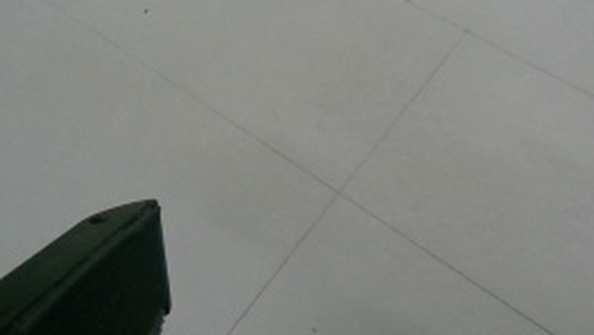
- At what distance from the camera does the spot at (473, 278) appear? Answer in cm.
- 16.9 cm
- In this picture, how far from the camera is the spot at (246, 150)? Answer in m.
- 0.205 m
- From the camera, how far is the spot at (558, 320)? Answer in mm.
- 158 mm
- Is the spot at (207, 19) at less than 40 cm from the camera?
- Yes
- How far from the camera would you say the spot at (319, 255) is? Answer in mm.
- 182 mm
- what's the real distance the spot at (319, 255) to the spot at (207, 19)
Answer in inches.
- 4.9 in
